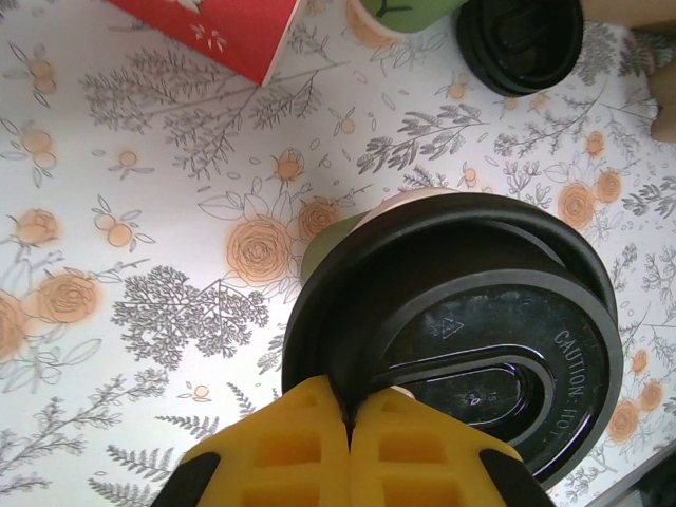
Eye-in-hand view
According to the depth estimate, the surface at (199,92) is 237 mm from the camera.
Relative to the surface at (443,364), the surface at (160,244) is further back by 144 mm.
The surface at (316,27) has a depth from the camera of 258 mm.
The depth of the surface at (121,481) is 234 mm.
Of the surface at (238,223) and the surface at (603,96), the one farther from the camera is the surface at (603,96).
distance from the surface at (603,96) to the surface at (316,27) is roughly 251 mm
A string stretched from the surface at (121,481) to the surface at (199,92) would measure 228 mm.
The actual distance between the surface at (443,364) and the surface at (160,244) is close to 194 mm.
